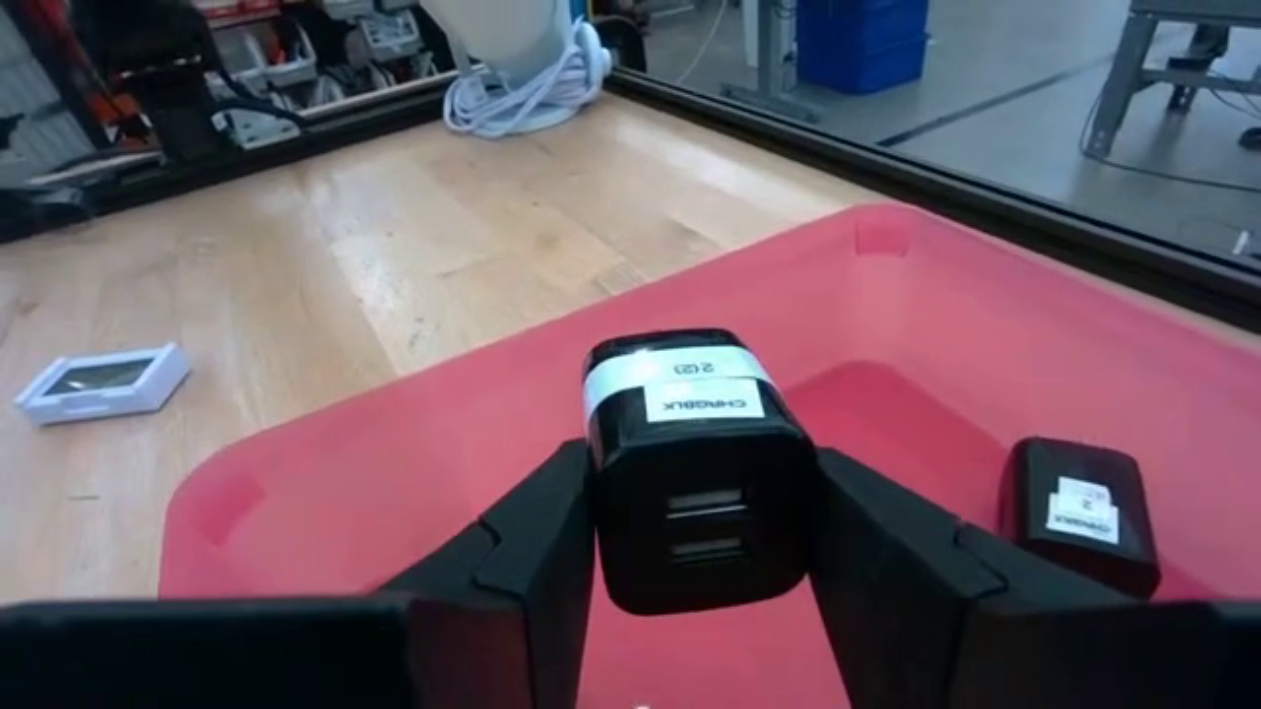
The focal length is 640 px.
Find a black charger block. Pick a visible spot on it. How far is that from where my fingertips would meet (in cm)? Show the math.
Where the fingertips would meet: at (695, 465), depth ≈ 10.9 cm
Black charger block: at (694, 467), depth ≈ 9.1 cm
Forward = object depth - fingertip depth = 9.1 - 10.9 = -1.8 cm
Right of the fingertips ≈ -0.2 cm
Down from the fingertips ≈ -0.3 cm
Straight-line distance = √(forward² + right² + down²) = √((-1.8)² + (-0.2)² + (-0.3)²) = 1.8 cm
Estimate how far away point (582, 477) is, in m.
0.088
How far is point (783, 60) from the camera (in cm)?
313.0
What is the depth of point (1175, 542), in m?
0.182
